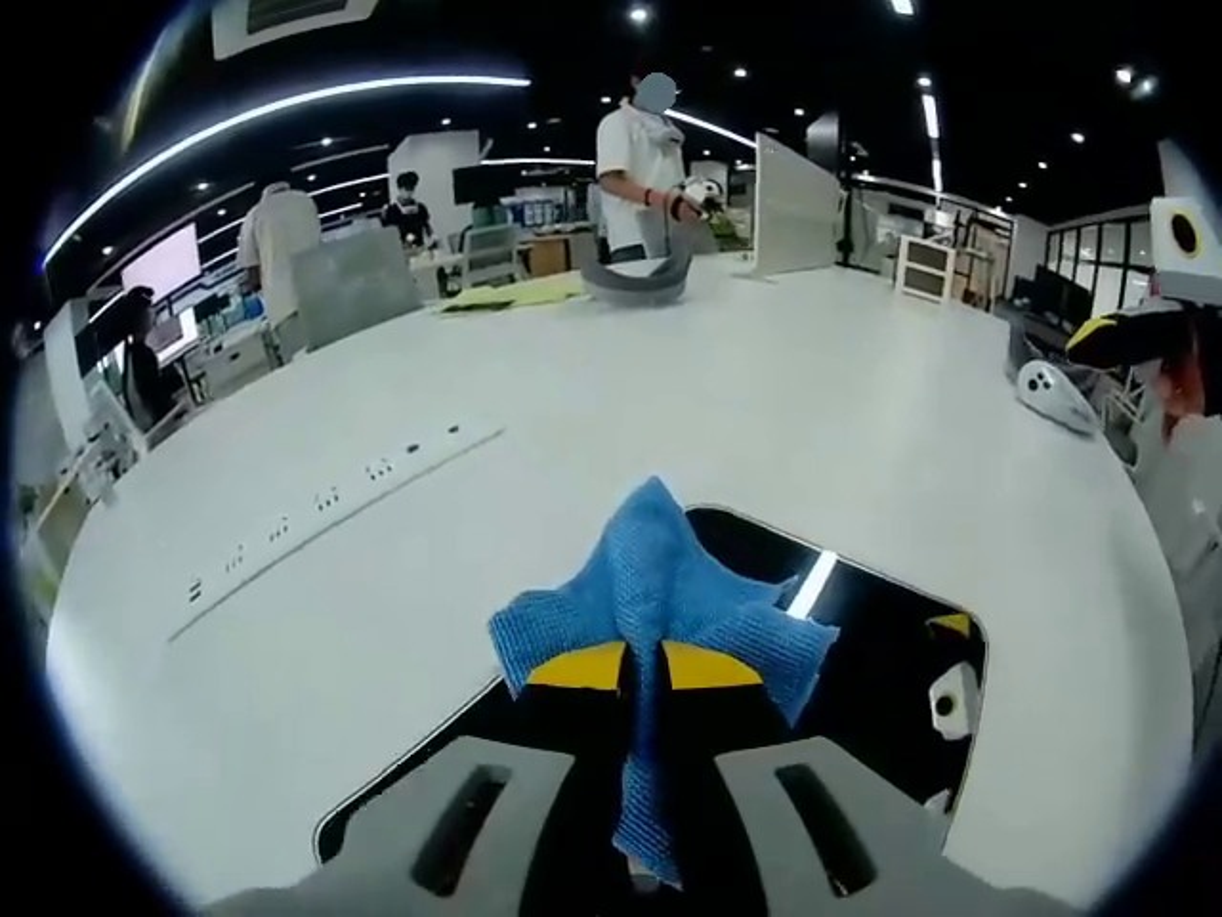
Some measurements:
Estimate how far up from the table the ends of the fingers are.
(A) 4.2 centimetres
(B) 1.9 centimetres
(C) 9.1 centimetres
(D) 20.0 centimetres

B

